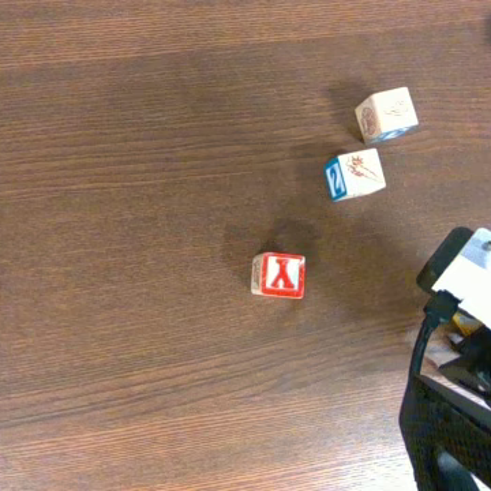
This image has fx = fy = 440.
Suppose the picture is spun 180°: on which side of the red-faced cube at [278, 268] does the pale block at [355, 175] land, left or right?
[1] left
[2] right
[1]
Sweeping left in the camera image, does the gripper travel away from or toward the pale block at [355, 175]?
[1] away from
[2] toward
[1]
